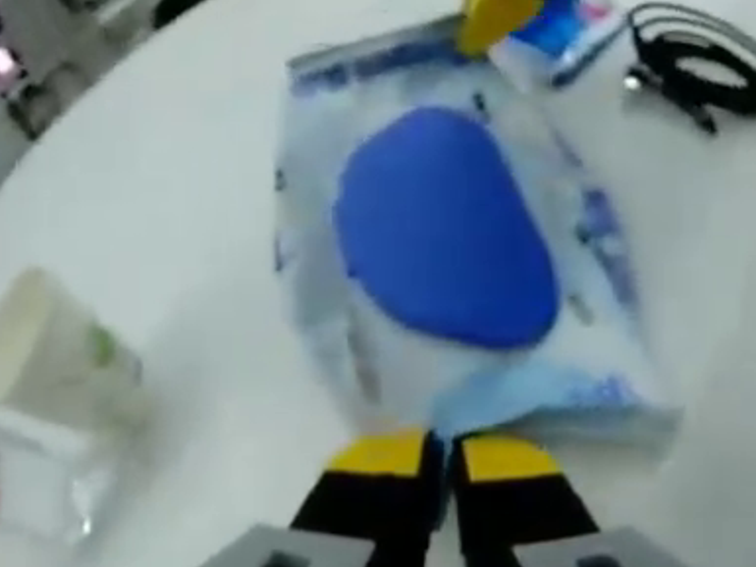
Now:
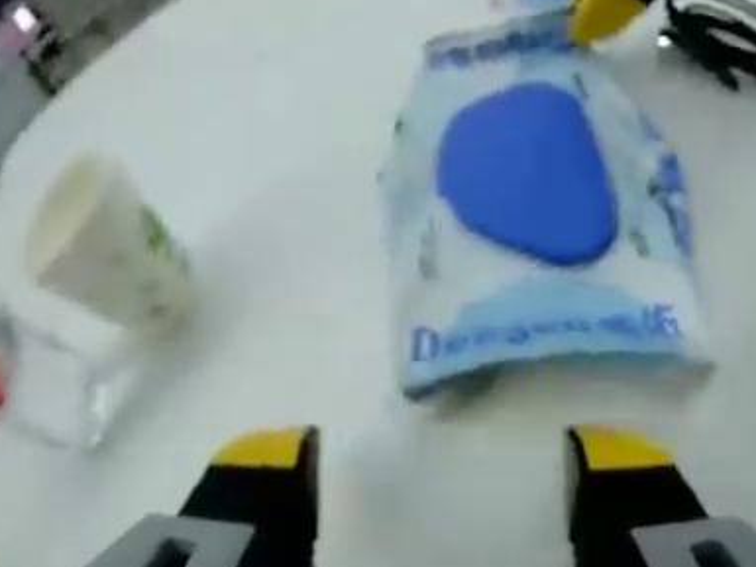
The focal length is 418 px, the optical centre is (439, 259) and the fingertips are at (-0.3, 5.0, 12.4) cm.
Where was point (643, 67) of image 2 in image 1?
[597, 108]
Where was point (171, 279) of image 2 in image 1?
[125, 392]
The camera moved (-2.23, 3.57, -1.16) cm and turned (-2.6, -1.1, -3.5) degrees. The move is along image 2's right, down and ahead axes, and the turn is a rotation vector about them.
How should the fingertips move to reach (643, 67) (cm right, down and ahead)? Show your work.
Match in image 1: (597, 108)
Lens distortion: too large to triangulate
Estimated depth ≈ 22.2 cm
Right of the camera ≈ 12.9 cm
Down from the camera ≈ -12.2 cm
Offset = (right, down, depth) - fingertips = (12.9, -12.2, 22.2) - (-0.3, 5.0, 12.4) = (13.2, -17.2, 9.8) cm
Between the fingers? no
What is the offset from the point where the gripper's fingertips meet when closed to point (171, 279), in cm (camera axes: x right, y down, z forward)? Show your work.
Match in image 1: (125, 392)
Lens distortion: too large to triangulate
Estimated depth ≈ 16.1 cm
Right of the camera ≈ -12.1 cm
Down from the camera ≈ 0.9 cm
Offset = (right, down, depth) - fingertips = (-12.1, 0.9, 16.1) - (-0.3, 5.0, 12.4) = (-11.8, -4.1, 3.7) cm
Between the fingers? no
